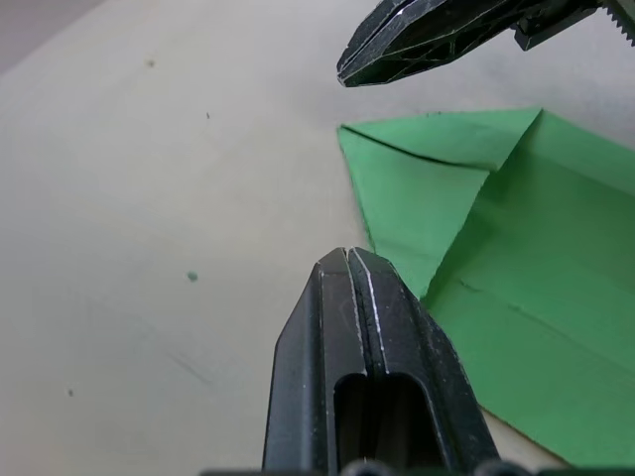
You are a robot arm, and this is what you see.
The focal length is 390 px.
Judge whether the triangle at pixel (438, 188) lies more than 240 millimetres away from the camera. No
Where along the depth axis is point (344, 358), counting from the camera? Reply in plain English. Approximately 61 millimetres.
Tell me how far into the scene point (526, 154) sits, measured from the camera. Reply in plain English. The depth is 163 millimetres.
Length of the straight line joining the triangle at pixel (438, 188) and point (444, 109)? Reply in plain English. Best guess: 46 millimetres.
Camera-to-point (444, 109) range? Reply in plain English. Somewhere near 176 millimetres.
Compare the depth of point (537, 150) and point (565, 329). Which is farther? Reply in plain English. Point (537, 150) is further away.
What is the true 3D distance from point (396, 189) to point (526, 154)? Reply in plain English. About 58 millimetres apart.
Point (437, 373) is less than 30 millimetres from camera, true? No
